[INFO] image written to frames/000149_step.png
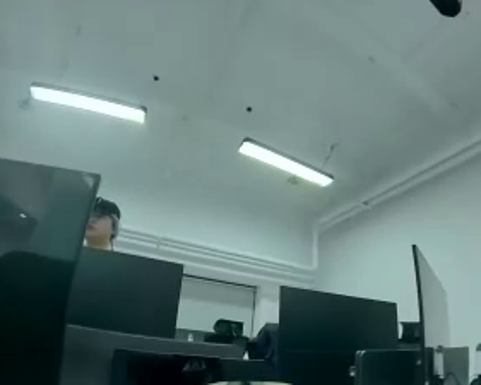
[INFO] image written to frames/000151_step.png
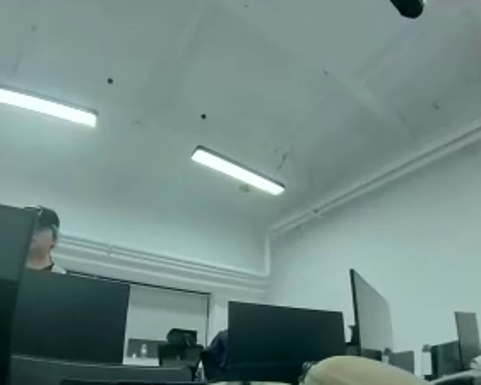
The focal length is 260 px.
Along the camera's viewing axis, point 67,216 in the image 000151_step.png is 296 cm out.
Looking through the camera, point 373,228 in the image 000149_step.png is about 311 cm away.
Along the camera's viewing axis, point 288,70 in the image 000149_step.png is 252 cm out.
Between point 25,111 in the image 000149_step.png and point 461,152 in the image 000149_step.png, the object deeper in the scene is point 25,111 in the image 000149_step.png.
